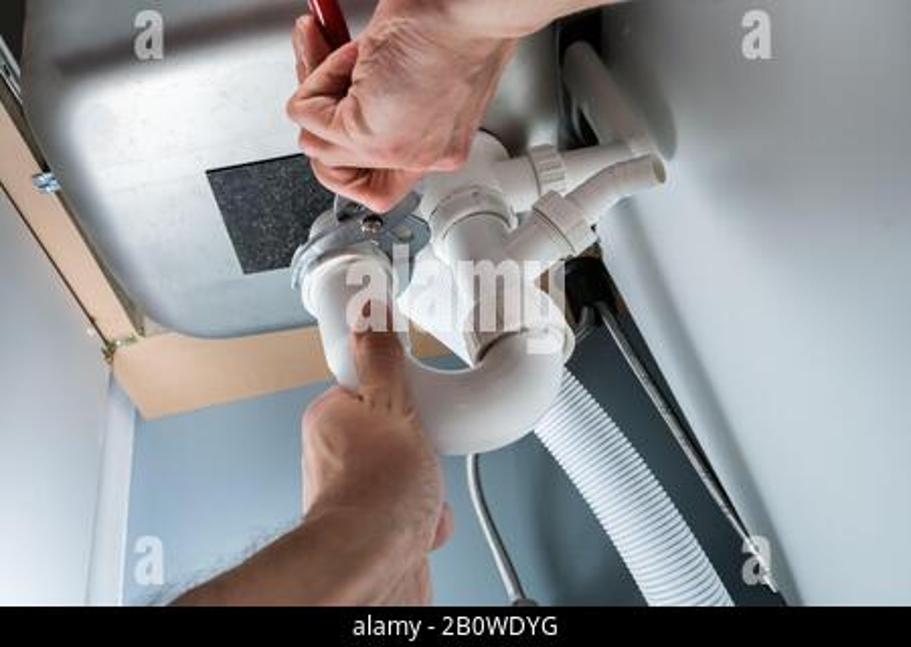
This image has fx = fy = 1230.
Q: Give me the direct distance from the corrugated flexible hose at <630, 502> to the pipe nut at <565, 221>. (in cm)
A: Best guess: 19.3 centimetres.
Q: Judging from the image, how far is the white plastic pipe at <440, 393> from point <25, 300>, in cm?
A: I'd say 35.6 centimetres.
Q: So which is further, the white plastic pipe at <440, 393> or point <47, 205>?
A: I'd go with point <47, 205>.
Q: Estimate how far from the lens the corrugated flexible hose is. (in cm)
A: Roughly 77.1 centimetres.
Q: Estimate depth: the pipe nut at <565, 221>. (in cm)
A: The depth is 69.3 centimetres.
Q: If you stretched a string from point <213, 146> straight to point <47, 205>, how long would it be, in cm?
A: I'd say 22.0 centimetres.
